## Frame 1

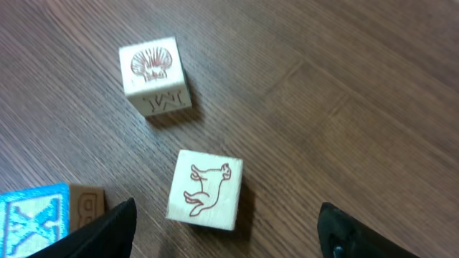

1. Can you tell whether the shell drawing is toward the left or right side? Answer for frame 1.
Left
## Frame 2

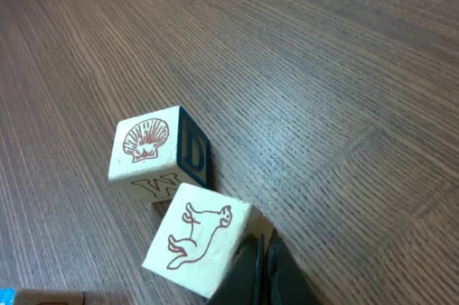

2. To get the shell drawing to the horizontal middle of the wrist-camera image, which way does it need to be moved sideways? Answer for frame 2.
Right
